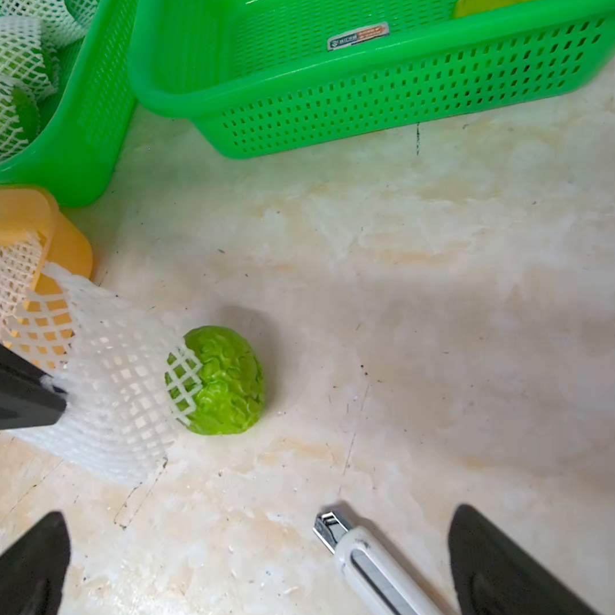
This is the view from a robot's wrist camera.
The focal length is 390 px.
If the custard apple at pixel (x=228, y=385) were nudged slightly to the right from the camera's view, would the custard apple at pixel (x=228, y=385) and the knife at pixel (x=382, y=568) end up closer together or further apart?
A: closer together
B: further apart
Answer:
A
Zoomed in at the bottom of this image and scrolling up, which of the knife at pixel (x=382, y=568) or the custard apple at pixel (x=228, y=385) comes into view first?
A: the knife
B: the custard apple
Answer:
A
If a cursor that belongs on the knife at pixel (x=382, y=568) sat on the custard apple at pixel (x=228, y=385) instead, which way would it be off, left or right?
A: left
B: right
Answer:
A
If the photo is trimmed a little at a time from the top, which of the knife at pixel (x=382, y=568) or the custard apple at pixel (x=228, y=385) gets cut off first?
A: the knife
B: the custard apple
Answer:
B
